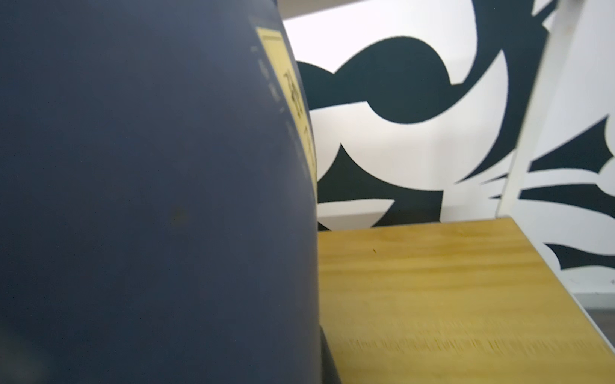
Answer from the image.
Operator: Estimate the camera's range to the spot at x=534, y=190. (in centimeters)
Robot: 29.9
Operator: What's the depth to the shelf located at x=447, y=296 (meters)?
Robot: 0.173
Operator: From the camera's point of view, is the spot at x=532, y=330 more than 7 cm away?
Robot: Yes.
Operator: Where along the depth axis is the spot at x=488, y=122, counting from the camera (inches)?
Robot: 10.2
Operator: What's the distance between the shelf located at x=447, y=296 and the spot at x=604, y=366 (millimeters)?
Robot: 74
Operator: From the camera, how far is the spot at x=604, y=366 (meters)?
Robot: 0.133
